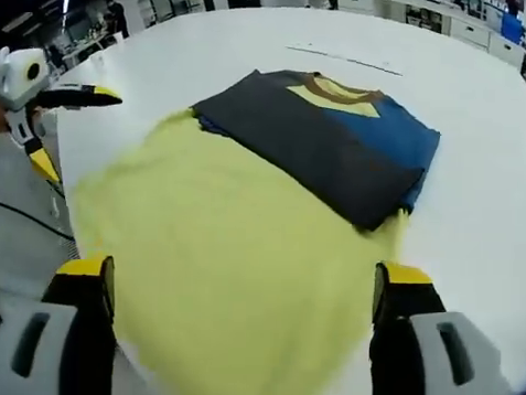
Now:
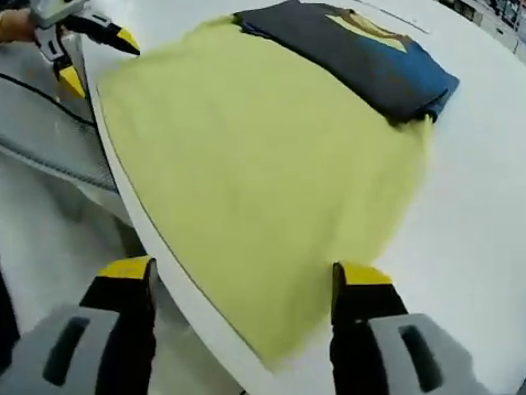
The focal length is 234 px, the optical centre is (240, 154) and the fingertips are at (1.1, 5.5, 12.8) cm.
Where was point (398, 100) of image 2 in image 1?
[366, 201]
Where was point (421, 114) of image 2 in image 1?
[394, 209]
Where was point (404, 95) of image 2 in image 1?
[373, 189]
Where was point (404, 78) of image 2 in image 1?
[374, 160]
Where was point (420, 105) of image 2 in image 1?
[392, 202]
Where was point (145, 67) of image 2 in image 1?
[112, 178]
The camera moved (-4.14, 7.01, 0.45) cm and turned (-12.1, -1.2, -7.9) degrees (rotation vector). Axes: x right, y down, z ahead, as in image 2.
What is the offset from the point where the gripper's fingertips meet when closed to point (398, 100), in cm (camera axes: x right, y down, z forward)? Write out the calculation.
Same point in image 1: (366, 201)
Lens distortion: too large to triangulate
Depth by eye: about 19.1 cm
Right of the camera: about 15.9 cm
Down from the camera: about -5.3 cm
From the fingertips = (right, down, depth) - fingertips = (15.9, -5.3, 19.1) - (1.1, 5.5, 12.8) = (14.8, -10.8, 6.3) cm
Would the fingertips close on that exact spot? no
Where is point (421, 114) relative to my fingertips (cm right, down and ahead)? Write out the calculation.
Same point in image 1: (394, 209)
Lens distortion: too large to triangulate
Depth by eye: about 17.7 cm
Right of the camera: about 18.0 cm
Down from the camera: about -3.9 cm
From the fingertips = (right, down, depth) - fingertips = (18.0, -3.9, 17.7) - (1.1, 5.5, 12.8) = (16.9, -9.4, 4.9) cm
Would the fingertips close on that exact spot? no
